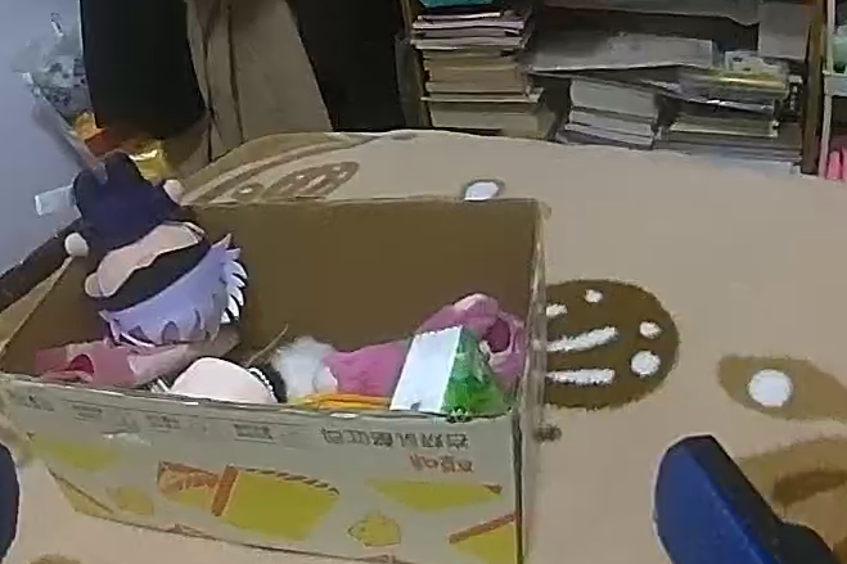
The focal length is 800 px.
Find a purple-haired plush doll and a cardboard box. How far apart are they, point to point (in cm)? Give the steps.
Purple-haired plush doll: pixel (163, 284), depth ~ 41.6 cm
Cardboard box: pixel (350, 273), depth ~ 43.5 cm
Gap across the image ~ 10.0 cm
Depth gap = 43.5 - 41.6 = 1.9 cm
Straight-line distance = sqrt(gap across the image**2 + depth gap**2) = sqrt(10.0**2 + 1.9**2) = 10.2 cm
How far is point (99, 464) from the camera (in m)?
0.359
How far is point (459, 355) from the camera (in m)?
0.312
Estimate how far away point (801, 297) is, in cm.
44.0
